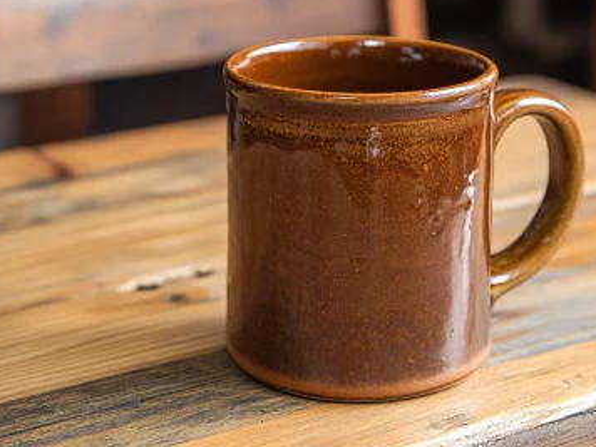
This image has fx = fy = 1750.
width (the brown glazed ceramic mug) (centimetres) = 10
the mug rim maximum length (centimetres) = 8
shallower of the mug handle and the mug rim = mug rim
